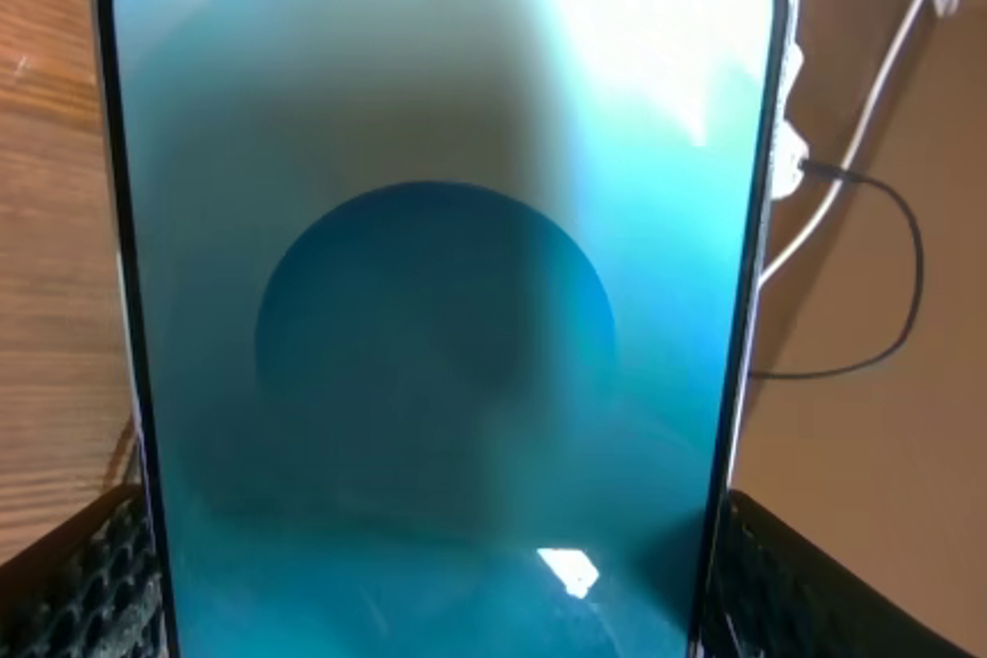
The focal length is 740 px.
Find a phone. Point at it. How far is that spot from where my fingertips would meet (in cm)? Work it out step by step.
Where the fingertips would meet: at (426, 529), depth: about 9.5 cm
Phone: at (439, 103), depth: about 7.6 cm
Forward = object depth - fingertip depth = 7.6 - 9.5 = -1.9 cm
Right of the fingertips: about 0.2 cm
Down from the fingertips: about -5.0 cm
Straight-line distance = sqrt(forward^2 + right^2 + down^2) = sqrt((-1.9)^2 + 0.2^2 + (-5.0)^2) = 5.4 cm
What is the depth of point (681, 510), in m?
0.089
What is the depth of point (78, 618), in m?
0.077
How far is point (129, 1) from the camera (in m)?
0.074
